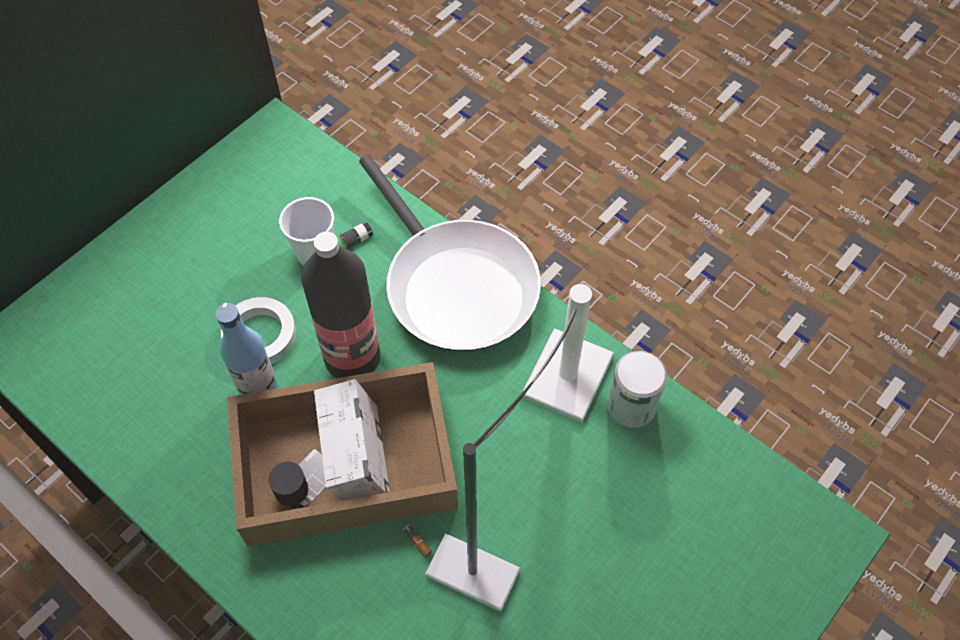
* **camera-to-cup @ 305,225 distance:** 1.66 m
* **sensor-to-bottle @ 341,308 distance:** 1.38 m
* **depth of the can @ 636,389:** 1.43 m
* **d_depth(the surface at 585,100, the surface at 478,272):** 1.10 m
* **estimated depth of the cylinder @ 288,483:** 1.42 m
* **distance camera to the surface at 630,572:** 1.41 m
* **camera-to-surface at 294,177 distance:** 1.76 m
